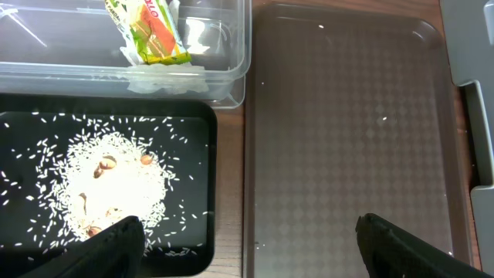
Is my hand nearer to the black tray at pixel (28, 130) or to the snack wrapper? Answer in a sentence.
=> Comparing distances from the fingertips to the black tray at pixel (28, 130) and to the snack wrapper, the shorter one belongs to the snack wrapper.
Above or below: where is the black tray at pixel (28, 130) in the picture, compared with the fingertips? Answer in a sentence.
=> In the picture, the black tray at pixel (28, 130) is above the fingertips.
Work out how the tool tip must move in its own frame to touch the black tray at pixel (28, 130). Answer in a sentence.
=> You'd move 260 mm to the left, 48 mm down and 195 mm forward.
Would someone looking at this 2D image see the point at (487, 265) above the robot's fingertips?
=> No.
